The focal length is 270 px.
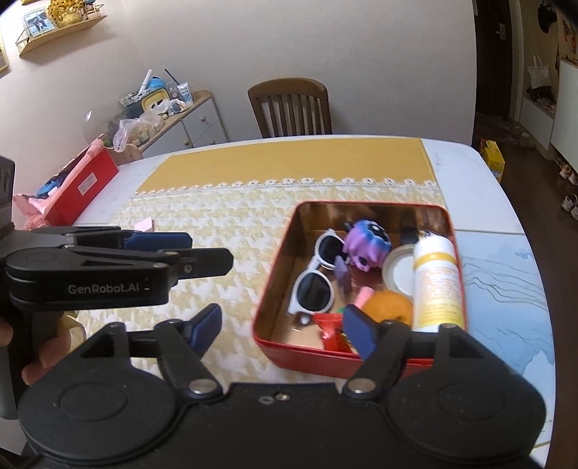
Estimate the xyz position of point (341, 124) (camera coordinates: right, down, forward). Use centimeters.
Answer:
(28.0, -58.4, 117.7)

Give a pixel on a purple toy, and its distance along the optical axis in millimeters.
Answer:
(366,247), 267 millimeters

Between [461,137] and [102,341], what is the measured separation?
1445 millimetres

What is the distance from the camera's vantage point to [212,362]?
27.1 cm

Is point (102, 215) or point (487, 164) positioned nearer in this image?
point (102, 215)

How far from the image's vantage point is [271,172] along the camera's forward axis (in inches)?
19.96

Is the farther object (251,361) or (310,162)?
(310,162)

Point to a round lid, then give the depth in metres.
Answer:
(397,274), 0.262 metres

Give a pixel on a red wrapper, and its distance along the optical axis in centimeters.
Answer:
(331, 330), 23.5 centimeters

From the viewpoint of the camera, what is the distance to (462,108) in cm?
91.3

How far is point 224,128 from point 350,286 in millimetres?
1302

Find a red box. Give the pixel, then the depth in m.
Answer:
(81,189), 0.660 m

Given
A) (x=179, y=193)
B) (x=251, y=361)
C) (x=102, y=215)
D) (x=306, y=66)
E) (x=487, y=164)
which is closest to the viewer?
(x=251, y=361)

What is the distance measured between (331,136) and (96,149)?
2.366ft

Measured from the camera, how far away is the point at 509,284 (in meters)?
0.240

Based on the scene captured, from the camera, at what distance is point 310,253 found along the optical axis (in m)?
0.337

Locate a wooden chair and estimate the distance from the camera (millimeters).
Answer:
(290, 106), 1119 millimeters

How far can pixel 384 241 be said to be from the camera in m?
0.270

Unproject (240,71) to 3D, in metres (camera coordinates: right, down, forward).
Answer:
(-0.201, -0.830, 1.071)

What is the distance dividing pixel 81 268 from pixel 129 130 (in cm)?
90.6

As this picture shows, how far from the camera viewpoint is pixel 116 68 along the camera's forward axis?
0.897 m

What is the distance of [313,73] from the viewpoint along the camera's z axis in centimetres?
101.5

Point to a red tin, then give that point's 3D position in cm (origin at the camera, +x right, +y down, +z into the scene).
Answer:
(274, 288), at (-0.8, 4.2, 27.0)
